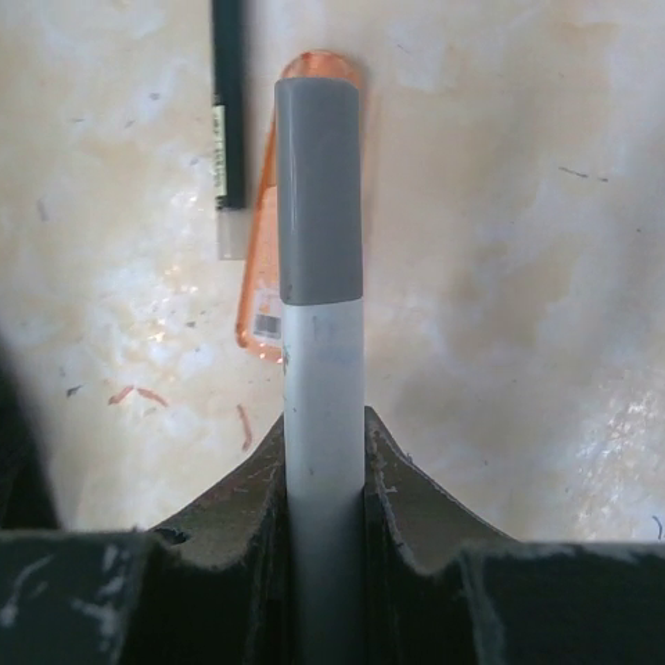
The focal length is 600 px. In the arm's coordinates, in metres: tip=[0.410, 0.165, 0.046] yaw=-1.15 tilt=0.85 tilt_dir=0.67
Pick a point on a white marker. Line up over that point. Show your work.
White marker: pixel (322, 374)
Where the gripper would land: (360, 400)
Gap right in the picture ≈ 0.016 m, after correcting for the viewing angle (in raw pixels, the point is left of the landing spot)
Gap up in the picture ≈ 0.018 m
Picture right, in the arm's axes = (cos(yaw), sin(yaw)) = (cos(-1.15), sin(-1.15)) = (0.408, -0.913)
Picture up, in the arm's axes = (-sin(yaw), cos(yaw)) = (0.913, 0.408)
Move = gap right × picture right + gap up × picture up = 0.016 × (0.408, -0.913) + 0.018 × (0.913, 0.408) = (0.023, -0.007) m
New position = tip + move = (0.410, 0.165) + (0.023, -0.007) = (0.433, 0.158) m
Distance to move = √(0.023² + (-0.007)²) = 0.024 m
Lined up before moving (within 0.02 m)? 0.024 ≥ 0.02, so no
